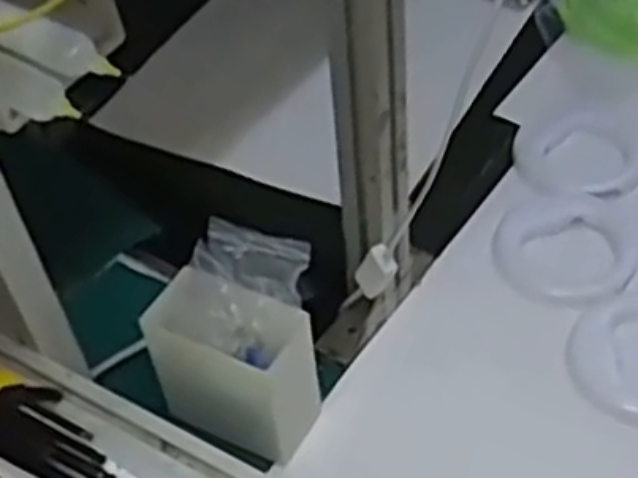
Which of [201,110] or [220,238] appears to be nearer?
[220,238]

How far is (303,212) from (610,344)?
0.355 m

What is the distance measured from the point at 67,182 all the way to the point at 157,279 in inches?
5.39

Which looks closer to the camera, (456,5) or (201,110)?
(201,110)

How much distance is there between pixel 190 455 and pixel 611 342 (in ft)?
1.303

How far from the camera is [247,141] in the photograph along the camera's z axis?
1.076 meters

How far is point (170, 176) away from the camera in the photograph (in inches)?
43.29

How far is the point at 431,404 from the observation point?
2.860 feet

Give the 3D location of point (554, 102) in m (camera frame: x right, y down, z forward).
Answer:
(0.257, -0.149, 1.097)

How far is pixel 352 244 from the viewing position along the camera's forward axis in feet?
2.830

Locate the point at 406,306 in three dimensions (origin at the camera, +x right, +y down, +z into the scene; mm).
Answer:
(79, 61, 926)

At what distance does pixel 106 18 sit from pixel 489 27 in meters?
0.656

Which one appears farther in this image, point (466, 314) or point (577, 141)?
point (577, 141)

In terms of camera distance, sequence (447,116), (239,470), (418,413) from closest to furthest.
(239,470)
(418,413)
(447,116)

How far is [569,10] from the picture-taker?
1.192 m

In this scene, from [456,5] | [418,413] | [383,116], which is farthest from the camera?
[456,5]

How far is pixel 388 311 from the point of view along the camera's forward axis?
0.902m

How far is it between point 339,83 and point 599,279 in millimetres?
330

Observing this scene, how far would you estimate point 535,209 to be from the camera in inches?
39.12

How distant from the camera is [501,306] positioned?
35.89 inches

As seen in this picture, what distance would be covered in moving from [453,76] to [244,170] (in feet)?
0.820

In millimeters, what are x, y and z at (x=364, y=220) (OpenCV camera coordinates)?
(37, -15, 831)

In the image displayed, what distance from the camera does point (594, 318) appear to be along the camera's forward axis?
0.885 m
